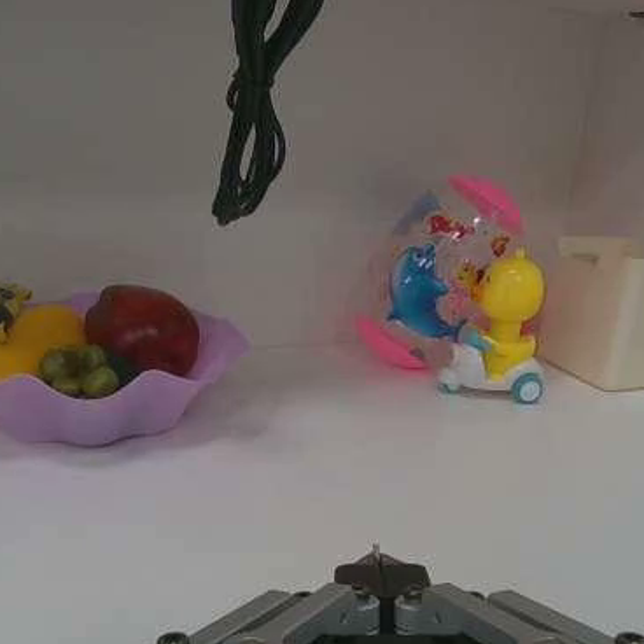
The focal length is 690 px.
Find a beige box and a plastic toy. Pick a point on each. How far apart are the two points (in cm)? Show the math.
Beige box: at (636, 314), depth ≈ 59.9 cm
Plastic toy: at (508, 303), depth ≈ 55.2 cm
Gap in the image plane ≈ 12.4 cm
Depth gap = 59.9 - 55.2 = 4.7 cm
Total distance = √(gap in the image plane² + depth gap²) = √(12.4² + 4.7²) = 13.3 cm
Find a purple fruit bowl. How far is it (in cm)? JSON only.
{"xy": [83, 419], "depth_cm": 41.0}
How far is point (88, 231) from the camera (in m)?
0.560
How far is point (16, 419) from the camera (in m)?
0.419
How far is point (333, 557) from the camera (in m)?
0.359
